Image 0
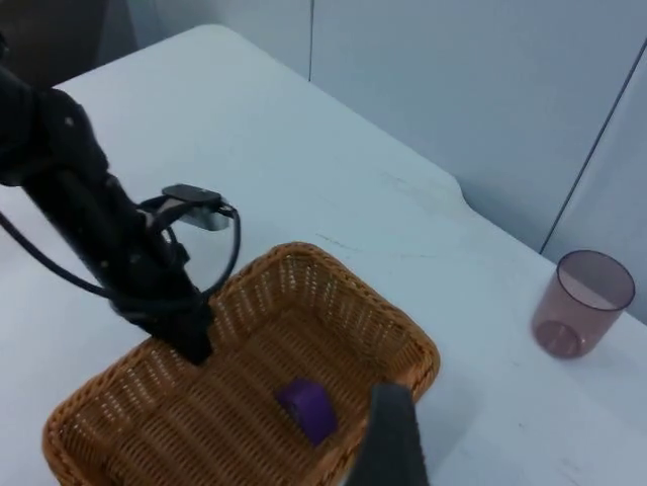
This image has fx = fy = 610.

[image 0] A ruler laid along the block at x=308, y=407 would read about 2.3 in.
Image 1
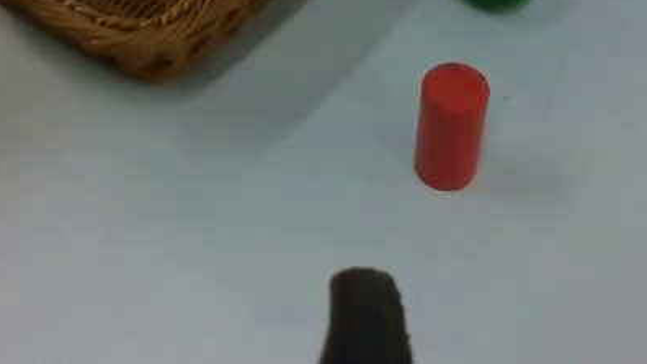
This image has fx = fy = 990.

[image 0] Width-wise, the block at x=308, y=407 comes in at 1.4 in.
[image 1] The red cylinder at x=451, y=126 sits 16.6 in from the camera.
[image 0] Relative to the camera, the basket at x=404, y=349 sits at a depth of 22.4 in.
